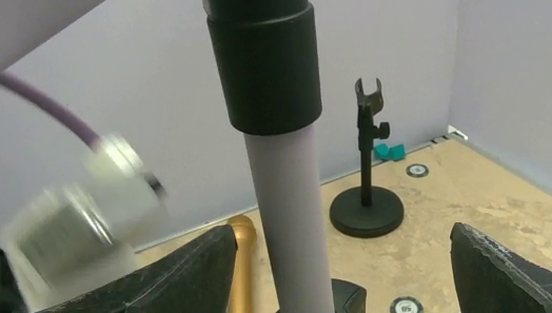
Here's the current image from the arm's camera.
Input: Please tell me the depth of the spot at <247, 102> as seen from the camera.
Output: 16.4 centimetres.
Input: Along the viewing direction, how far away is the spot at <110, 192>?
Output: 19.9 centimetres.
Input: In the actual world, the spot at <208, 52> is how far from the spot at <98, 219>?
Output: 51.5 centimetres.
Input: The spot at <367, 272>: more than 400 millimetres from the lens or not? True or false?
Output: True.
